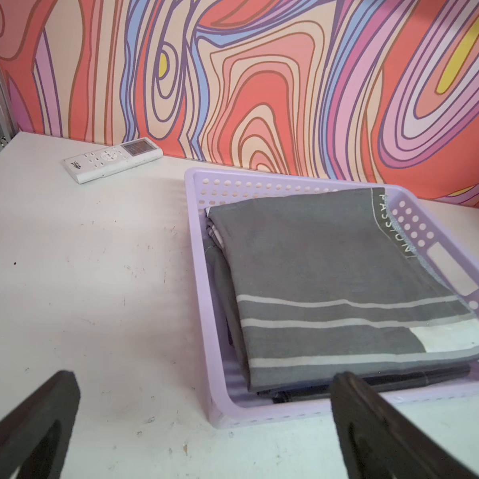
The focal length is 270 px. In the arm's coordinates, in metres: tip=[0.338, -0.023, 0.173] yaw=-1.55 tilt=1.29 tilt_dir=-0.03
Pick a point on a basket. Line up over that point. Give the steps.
Basket: at (202, 269)
Where the gripper would land: (165, 469)
Gap right in the image ≈ 0.014 m
Gap up in the image ≈ 0.118 m
Image right, in the arm's axes = (cos(yaw), sin(yaw)) = (cos(-1.55), sin(-1.55)) = (0.021, -1.000)
Image up, in the arm's axes = (-sin(yaw), cos(yaw)) = (1.000, 0.021)
Move = gap right × image right + gap up × image up = 0.014 × (0.021, -1.000) + 0.118 × (1.000, 0.021) = (0.118, -0.012) m
New position = tip + move = (0.338, -0.023) + (0.118, -0.012) = (0.456, -0.035) m
Distance to move = √(0.118² + (-0.012)²) = 0.119 m
Lined up already (within 0.02 m)? 0.119 ≥ 0.02, so no
